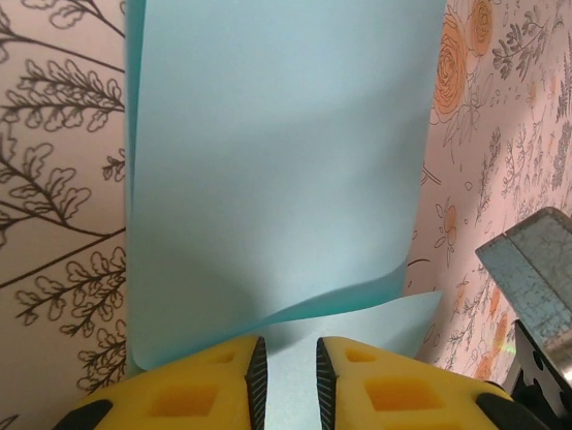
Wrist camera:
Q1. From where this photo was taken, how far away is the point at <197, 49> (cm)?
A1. 7.6 centimeters

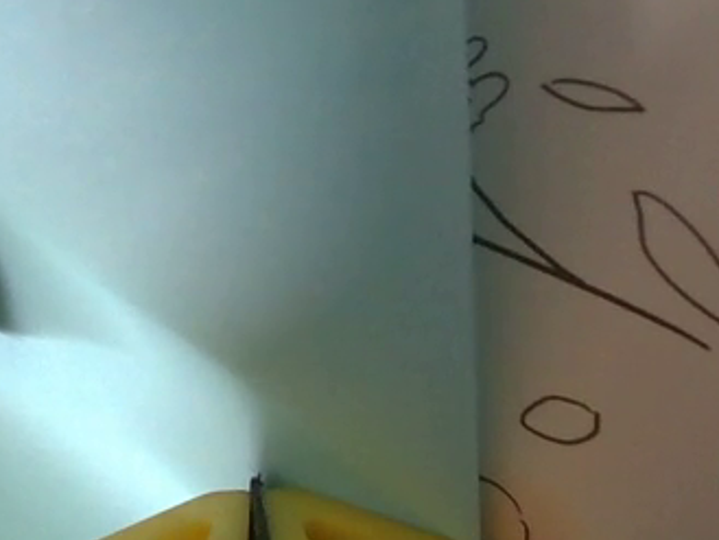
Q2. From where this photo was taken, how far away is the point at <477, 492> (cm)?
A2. 7.9 centimeters

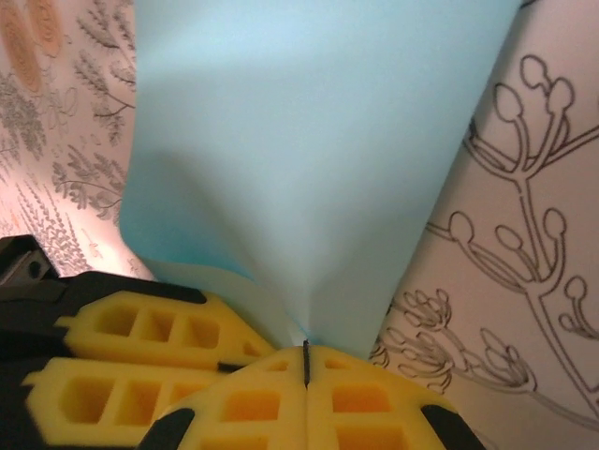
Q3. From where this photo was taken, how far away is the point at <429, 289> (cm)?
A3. 7.2 centimeters

